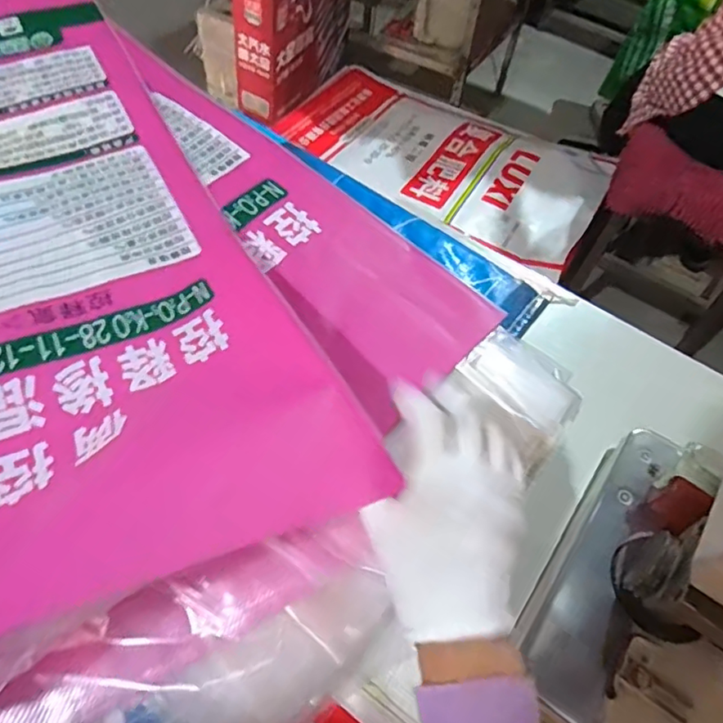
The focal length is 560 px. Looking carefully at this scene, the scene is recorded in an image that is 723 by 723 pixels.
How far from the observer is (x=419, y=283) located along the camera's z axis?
0.538 m

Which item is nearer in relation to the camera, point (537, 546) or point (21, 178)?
point (537, 546)

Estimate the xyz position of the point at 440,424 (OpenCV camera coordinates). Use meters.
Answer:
(0.047, 0.038, 0.337)

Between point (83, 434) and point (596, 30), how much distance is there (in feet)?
8.291

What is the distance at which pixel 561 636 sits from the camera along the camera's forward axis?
1.266ft

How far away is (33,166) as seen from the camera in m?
0.590

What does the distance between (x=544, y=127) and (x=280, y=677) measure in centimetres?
177.4

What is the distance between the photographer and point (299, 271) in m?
0.537

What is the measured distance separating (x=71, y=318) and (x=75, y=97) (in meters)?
0.325

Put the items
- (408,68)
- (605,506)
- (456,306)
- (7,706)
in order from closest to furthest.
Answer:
(7,706)
(605,506)
(456,306)
(408,68)

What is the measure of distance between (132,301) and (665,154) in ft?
3.325

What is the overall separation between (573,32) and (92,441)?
8.439ft

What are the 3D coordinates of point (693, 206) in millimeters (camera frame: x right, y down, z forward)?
(642, -300, 1091)

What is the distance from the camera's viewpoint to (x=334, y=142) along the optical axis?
4.889 ft

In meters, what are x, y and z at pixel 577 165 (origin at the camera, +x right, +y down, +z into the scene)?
(0.546, -0.497, 1.430)

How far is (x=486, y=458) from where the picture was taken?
33.6 centimetres

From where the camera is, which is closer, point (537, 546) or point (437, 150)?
point (537, 546)

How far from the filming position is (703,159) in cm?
102.7

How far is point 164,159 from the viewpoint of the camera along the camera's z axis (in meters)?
0.607

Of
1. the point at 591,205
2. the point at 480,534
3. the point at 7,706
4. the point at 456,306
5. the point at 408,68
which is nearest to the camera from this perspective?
the point at 480,534

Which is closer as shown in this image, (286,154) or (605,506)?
(605,506)

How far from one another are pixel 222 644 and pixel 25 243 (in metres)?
0.411

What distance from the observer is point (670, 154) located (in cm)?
105.6
